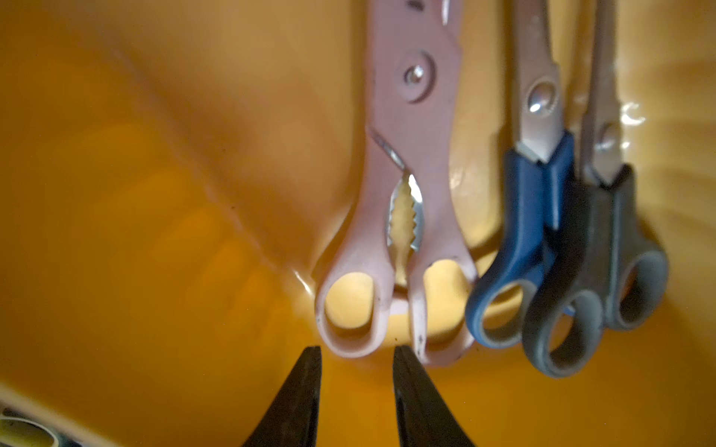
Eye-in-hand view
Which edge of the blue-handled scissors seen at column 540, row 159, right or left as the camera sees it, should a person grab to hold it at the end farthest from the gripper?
right
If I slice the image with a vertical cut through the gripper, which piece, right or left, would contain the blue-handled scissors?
right
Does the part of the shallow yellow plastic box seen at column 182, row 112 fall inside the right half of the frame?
no
